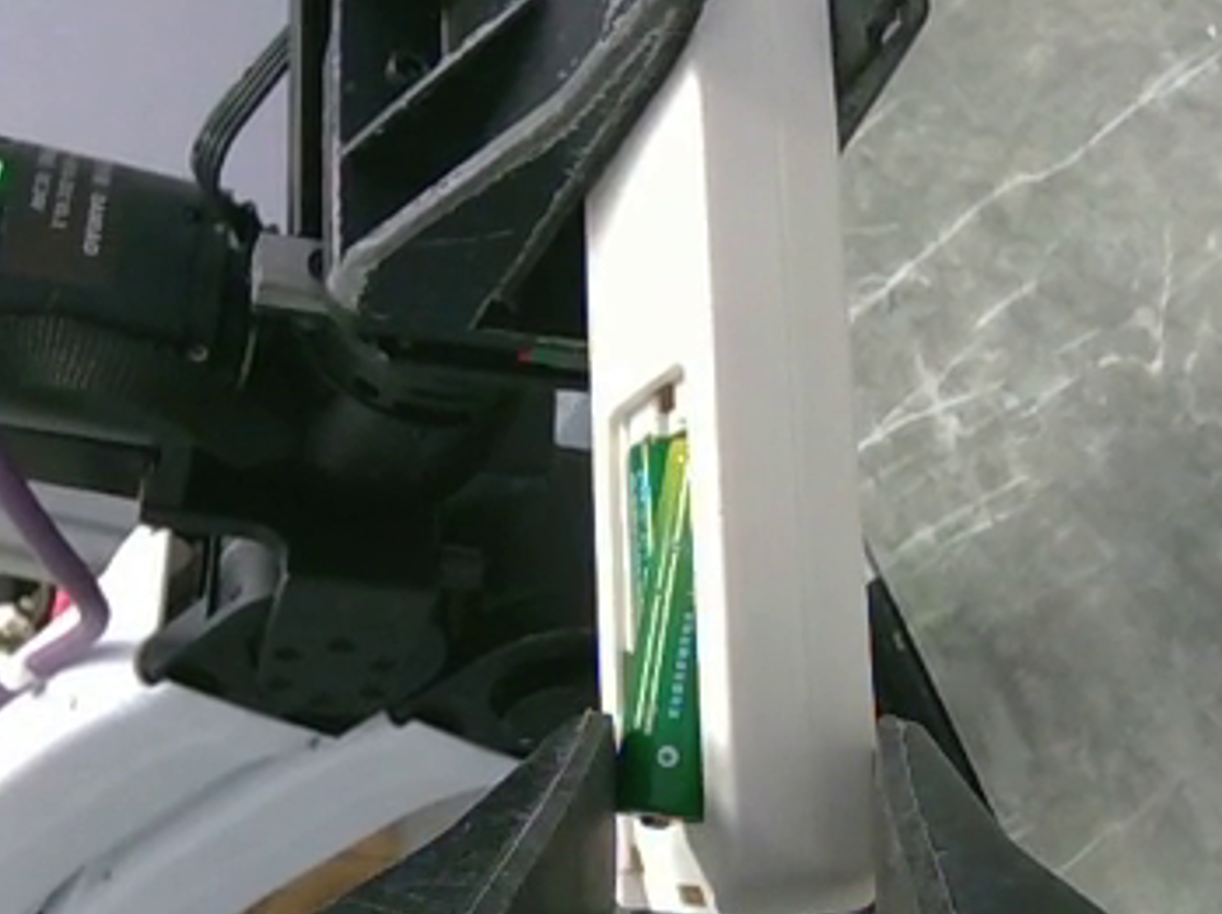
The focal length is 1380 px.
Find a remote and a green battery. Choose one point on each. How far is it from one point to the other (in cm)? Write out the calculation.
Remote: at (744, 376), depth ≈ 14.4 cm
Green battery: at (656, 621), depth ≈ 15.2 cm
Gap across the image ≈ 2.8 cm
Depth gap = 15.2 - 14.4 = 0.8 cm
Distance = √(gap across the image² + depth gap²) = √(2.8² + 0.8²) = 2.9 cm
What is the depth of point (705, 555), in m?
0.14
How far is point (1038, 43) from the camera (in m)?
0.47
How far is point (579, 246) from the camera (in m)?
0.19
